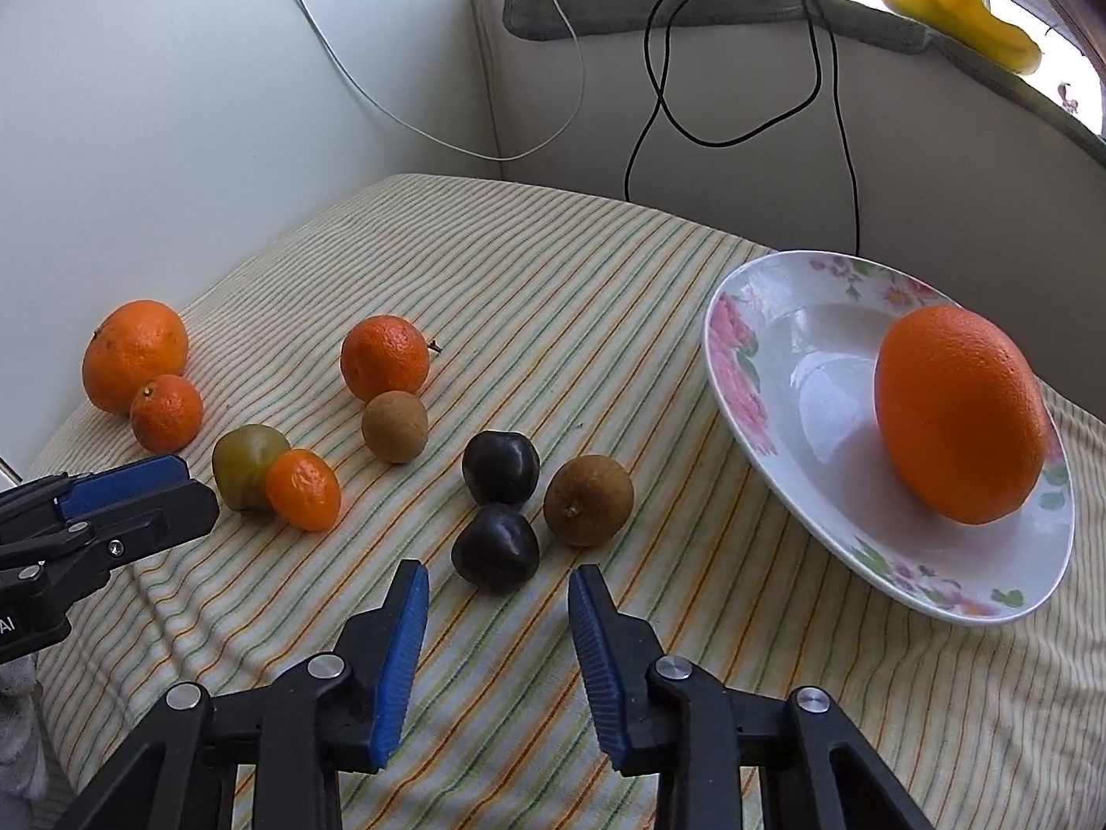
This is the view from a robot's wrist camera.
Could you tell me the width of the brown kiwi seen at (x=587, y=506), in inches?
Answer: 1.1
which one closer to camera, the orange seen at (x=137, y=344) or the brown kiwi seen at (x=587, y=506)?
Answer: brown kiwi
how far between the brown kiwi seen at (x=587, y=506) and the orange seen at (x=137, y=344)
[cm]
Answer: 24.2
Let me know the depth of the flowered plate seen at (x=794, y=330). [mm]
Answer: 166
